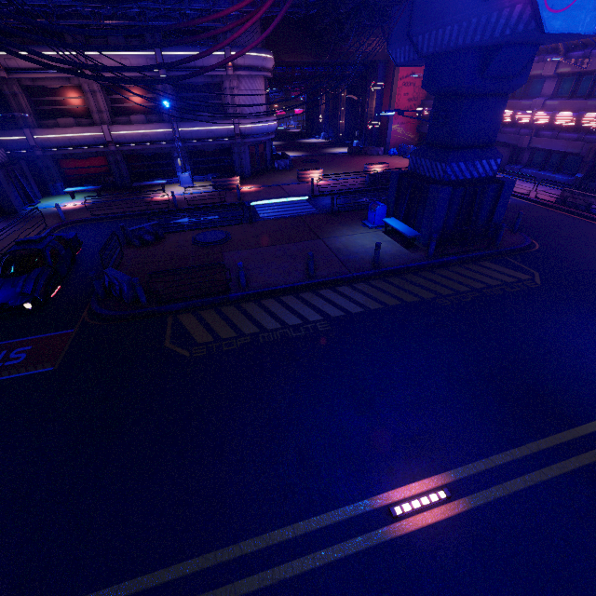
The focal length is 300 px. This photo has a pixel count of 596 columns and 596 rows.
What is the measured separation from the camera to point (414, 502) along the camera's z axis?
17.9 feet

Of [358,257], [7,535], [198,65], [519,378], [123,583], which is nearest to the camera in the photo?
[123,583]

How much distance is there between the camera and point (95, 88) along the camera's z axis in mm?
21562

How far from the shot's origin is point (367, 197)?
71.9ft

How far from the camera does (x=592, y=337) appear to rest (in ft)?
29.5

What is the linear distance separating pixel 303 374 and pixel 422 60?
54.5 feet

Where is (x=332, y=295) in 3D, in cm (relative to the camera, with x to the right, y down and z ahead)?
(132, -9, 1127)

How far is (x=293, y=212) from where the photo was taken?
19.5 meters

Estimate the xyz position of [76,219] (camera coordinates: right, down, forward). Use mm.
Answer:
(-14125, -5025, 19031)

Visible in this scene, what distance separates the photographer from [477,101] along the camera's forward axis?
12.0m

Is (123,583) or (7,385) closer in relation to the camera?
(123,583)

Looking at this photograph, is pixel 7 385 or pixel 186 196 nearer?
pixel 7 385

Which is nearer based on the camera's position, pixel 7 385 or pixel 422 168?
pixel 7 385

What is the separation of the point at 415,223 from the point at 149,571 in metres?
15.4

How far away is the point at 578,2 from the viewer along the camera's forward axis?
8078 millimetres

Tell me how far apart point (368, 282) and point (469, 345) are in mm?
4383

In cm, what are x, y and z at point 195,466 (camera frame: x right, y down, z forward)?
(-212, 347, 614)

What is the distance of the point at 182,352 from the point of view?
8938mm

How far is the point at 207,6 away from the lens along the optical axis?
15422 millimetres

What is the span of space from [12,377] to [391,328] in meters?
11.1

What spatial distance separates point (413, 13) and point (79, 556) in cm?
1903

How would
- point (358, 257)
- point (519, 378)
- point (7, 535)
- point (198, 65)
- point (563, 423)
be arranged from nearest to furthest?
point (7, 535), point (563, 423), point (519, 378), point (358, 257), point (198, 65)

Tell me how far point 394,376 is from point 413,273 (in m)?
5.97
